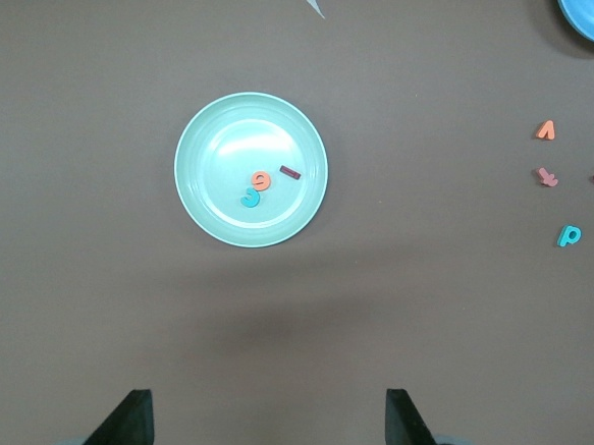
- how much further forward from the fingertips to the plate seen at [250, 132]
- 37.0 centimetres
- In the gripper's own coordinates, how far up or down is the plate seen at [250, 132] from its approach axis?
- up 18.3 centimetres
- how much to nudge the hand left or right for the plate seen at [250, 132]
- left 5.0 centimetres
